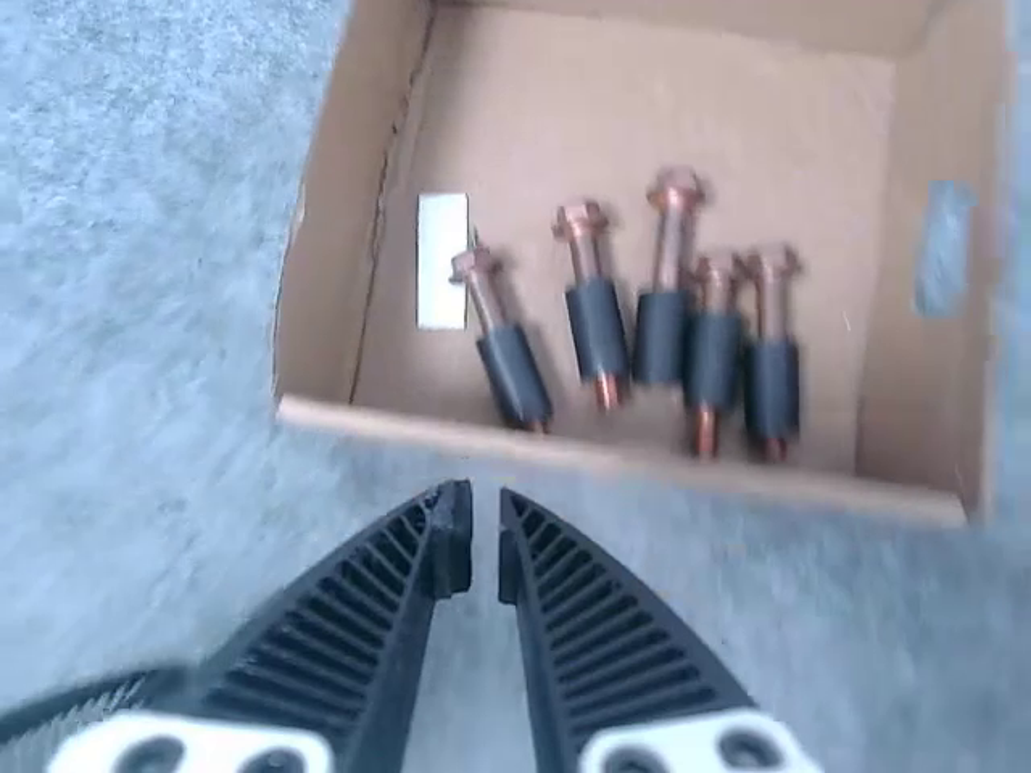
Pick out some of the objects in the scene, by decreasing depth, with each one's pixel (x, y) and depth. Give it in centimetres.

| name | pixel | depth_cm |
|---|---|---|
| cardboard box | [820, 126] | 27.6 |
| copper bolt with black sleeve | [596, 327] | 25.2 |
| copper bolt with black sleeve | [662, 313] | 24.8 |
| copper bolt with black sleeve | [714, 335] | 24.7 |
| copper bolt with black sleeve | [521, 396] | 24.6 |
| copper bolt with black sleeve | [772, 390] | 24.6 |

